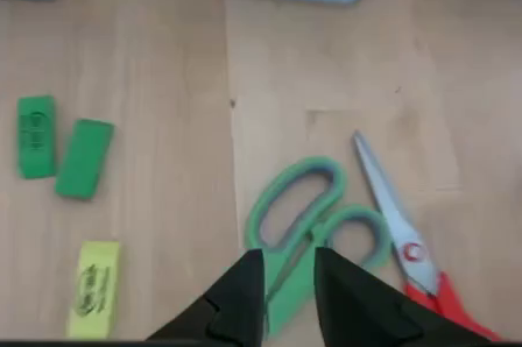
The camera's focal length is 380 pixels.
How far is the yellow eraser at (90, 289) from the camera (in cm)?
19.5
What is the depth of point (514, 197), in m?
0.23
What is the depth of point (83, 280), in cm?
19.5
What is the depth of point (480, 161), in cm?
23.7
